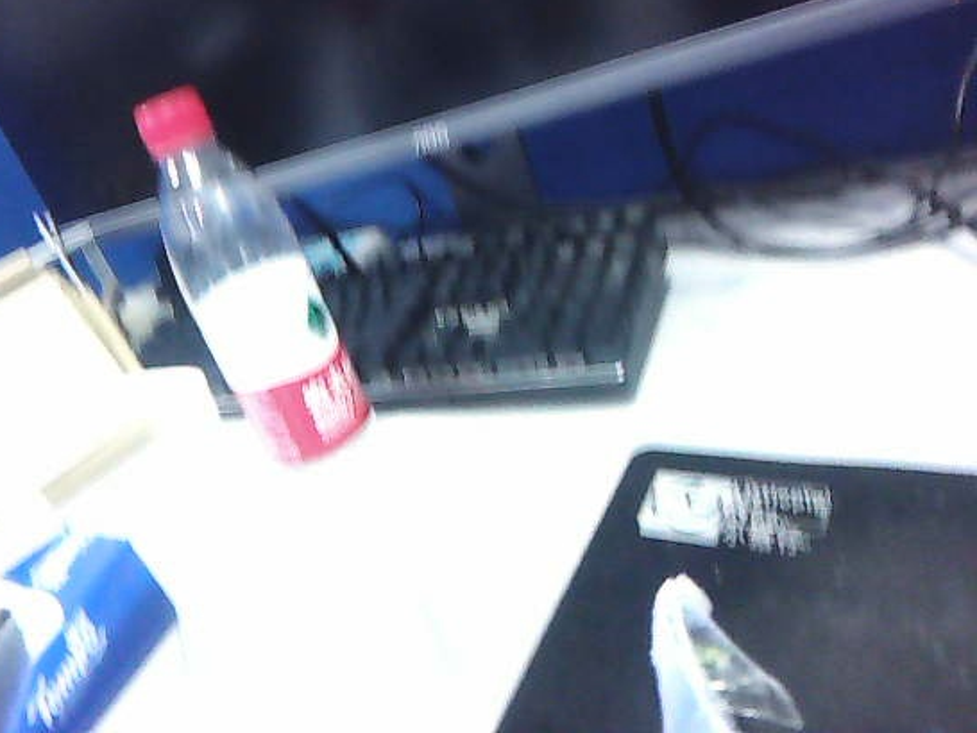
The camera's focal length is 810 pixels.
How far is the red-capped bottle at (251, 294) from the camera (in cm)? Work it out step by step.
True span ≈ 19.3 cm
Edge pixels: (162, 93), (322, 453)
Span in the image = √((322 - 162)² + (453 - 93)²) = 394 px
Depth = focal length · true span / span in the image = 810 · 19.3 / 394 = 39.7 cm
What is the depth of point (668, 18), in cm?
44.3
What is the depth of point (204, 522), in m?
0.48
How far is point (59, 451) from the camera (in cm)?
55.9
